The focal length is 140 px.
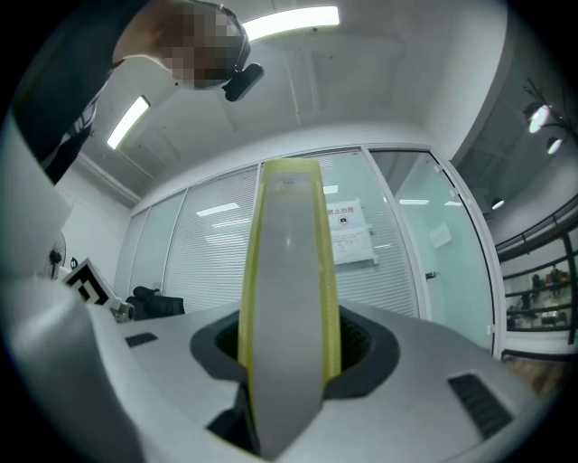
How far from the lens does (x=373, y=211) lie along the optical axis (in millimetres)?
937

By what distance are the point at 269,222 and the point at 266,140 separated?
1.903 m

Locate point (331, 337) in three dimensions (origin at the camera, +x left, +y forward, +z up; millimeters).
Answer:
(-21, 63, -60)

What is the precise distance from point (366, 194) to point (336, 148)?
630 millimetres

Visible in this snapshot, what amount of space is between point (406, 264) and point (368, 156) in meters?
1.027

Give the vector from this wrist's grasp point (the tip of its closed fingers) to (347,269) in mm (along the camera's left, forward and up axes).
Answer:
(-346, 721, -195)

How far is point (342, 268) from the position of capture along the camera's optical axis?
32.89 inches

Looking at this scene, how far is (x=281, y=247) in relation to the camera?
3.35 inches

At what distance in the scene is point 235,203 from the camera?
122.4cm

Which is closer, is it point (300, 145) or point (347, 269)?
point (347, 269)

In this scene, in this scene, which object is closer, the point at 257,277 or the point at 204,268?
the point at 257,277

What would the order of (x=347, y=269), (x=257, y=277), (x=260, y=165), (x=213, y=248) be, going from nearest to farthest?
(x=257, y=277) < (x=347, y=269) < (x=213, y=248) < (x=260, y=165)

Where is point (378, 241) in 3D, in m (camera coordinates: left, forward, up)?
(-0.578, 0.846, -0.078)

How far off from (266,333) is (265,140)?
197.6 centimetres

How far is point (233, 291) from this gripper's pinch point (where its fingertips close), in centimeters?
97.8

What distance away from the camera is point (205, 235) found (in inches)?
45.29

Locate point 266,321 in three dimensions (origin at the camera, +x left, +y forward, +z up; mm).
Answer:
(16, 67, -51)

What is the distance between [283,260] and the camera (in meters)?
0.082

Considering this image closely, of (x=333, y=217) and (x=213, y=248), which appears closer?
(x=333, y=217)

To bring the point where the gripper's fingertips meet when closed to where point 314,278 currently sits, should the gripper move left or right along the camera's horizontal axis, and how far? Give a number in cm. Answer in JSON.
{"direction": "right", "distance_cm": 1.9}

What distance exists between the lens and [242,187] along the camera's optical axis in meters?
1.288

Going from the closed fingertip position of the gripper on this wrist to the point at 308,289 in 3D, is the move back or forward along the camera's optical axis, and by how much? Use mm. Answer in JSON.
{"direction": "back", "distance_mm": 31}

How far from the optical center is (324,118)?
155.2 centimetres

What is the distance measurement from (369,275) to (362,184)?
28.53 inches

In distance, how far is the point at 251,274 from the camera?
0.077m

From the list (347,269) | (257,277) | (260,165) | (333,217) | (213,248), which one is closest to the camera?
(257,277)

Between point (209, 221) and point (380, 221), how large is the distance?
1.490m
